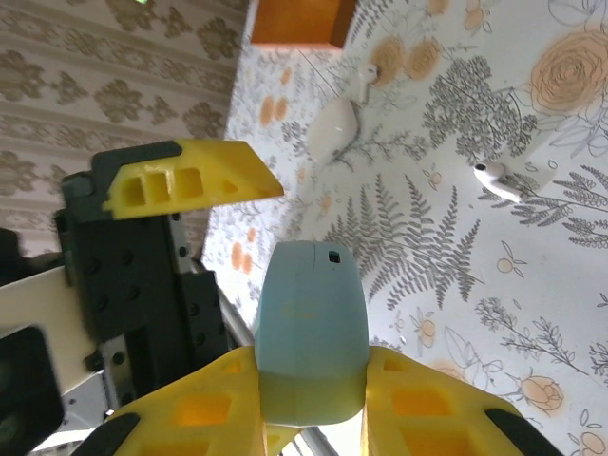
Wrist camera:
How much farther off is the point at (532, 215) than the light blue charging case at (310, 332)? [cm] A rough figure will do. Answer in JSON.
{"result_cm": 11}

How much distance separates the camera from the point at (448, 244)? [cm] A rough figure will do. Answer in JSON.
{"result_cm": 24}

Estimate the distance that separates the closed white case at (334, 131) and the point at (465, 214). [cm] A rough figure will do. Answer in JSON.
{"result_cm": 14}

is the camera less than 41 cm away from the closed white case at (334, 131)
Answer in JSON.
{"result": true}

Roughly how far is the light blue charging case at (310, 332) from the point at (24, 369) in the actual scene? [cm] A rough figure will do. Answer in JSON.
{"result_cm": 11}

Pick the farther one: the stemmed earbud at (496, 180) or the point at (552, 415). Answer in JSON.
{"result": "stemmed earbud at (496, 180)"}

